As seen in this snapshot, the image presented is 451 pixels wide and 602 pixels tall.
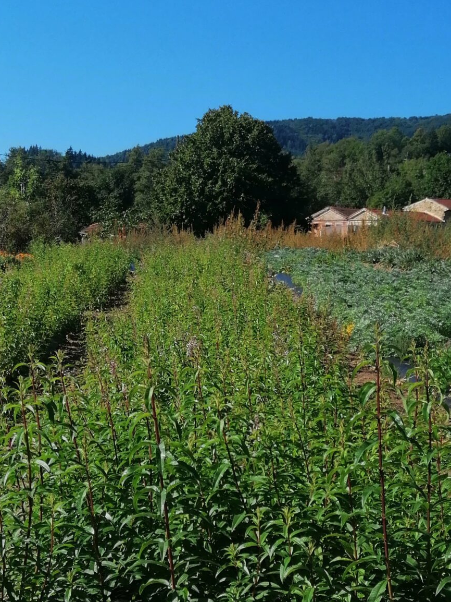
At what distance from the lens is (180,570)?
2617 mm

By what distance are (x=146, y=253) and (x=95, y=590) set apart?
57.0ft

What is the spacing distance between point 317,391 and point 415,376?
495mm

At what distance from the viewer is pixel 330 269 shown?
1652cm

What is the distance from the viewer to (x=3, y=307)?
9685mm

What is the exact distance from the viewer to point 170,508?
268cm

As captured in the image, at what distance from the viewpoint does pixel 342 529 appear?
267 centimetres

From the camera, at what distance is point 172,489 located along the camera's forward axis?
264cm

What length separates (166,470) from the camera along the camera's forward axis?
2.76 m

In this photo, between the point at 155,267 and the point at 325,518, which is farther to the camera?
the point at 155,267

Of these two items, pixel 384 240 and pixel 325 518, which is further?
pixel 384 240

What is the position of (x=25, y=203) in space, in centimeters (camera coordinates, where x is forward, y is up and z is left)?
(2909, 340, 718)

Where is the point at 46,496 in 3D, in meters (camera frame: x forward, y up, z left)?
(2.87, -0.72, 0.67)

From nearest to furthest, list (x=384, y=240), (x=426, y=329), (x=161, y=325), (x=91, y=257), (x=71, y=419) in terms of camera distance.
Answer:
(x=71, y=419) → (x=161, y=325) → (x=426, y=329) → (x=91, y=257) → (x=384, y=240)

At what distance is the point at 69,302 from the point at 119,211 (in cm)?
3991

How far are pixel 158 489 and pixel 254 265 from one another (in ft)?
33.5

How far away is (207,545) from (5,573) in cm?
71

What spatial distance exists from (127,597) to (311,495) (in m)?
0.78

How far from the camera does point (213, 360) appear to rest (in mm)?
5032

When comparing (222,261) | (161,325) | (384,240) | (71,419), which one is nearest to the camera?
(71,419)

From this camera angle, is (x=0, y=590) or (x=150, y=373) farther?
(x=150, y=373)

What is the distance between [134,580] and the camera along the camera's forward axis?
2.79 m

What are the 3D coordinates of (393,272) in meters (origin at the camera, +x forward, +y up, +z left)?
(17.84, 0.58, -3.71)
